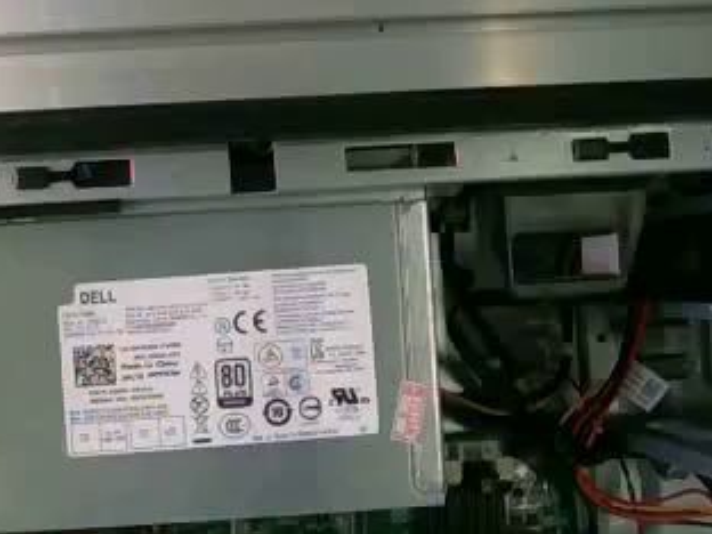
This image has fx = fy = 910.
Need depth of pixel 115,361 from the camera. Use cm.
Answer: 21.5 centimeters
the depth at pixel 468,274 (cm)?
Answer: 38.7 centimeters
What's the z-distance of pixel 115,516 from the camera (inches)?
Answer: 8.5 inches
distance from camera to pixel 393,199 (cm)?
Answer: 22.8 centimeters
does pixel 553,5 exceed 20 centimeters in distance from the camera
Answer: Yes
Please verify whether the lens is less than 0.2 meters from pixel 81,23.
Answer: No
